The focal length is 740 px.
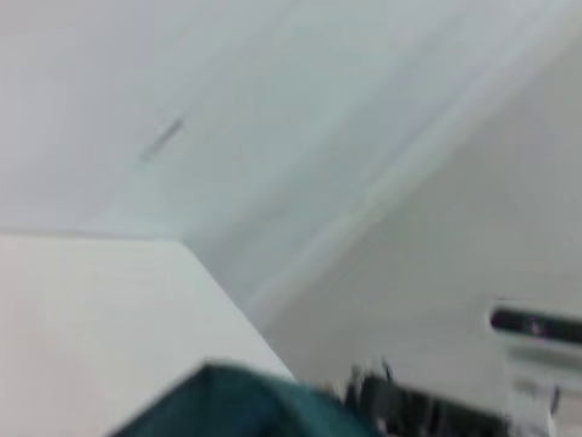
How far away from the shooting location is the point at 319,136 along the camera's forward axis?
0.91 m

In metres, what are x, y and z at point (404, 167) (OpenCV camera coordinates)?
(0.212, -0.095, 1.379)

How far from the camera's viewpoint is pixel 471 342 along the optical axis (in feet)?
5.26

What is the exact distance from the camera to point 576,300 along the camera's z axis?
1.57m

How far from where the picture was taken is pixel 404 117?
1.10 metres

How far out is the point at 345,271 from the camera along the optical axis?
165.7 cm

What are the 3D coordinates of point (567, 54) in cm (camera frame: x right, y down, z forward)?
(58.4, -34.7, 156.4)

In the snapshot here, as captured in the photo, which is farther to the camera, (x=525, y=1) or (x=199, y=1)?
(x=525, y=1)

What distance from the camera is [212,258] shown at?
1.02 metres

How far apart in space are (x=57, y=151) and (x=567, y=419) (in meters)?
1.35

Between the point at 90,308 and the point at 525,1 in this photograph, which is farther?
the point at 525,1

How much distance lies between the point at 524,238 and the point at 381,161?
521mm

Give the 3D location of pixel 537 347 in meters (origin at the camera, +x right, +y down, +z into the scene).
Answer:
(0.133, 0.069, 0.402)

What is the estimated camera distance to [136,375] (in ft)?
1.99

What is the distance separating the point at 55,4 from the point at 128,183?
0.26 meters

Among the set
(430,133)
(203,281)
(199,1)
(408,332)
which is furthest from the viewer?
(408,332)

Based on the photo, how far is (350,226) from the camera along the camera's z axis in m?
1.47

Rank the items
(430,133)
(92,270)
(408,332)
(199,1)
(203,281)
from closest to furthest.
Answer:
(199,1) → (92,270) → (203,281) → (430,133) → (408,332)

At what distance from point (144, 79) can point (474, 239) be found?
1.18 m

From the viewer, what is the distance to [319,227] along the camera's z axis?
4.236ft

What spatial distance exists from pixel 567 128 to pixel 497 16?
25.77 inches

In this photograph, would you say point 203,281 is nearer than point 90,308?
No

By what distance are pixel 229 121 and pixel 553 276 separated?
1.08 metres
